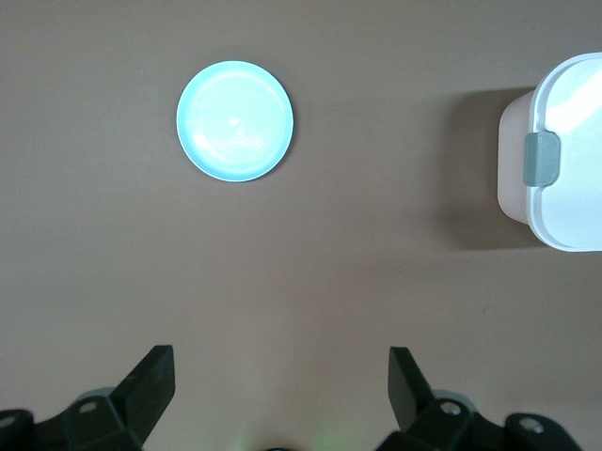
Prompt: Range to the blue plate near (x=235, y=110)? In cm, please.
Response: approx. 58.1 centimetres

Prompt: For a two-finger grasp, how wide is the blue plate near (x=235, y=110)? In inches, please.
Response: approx. 7.2 inches

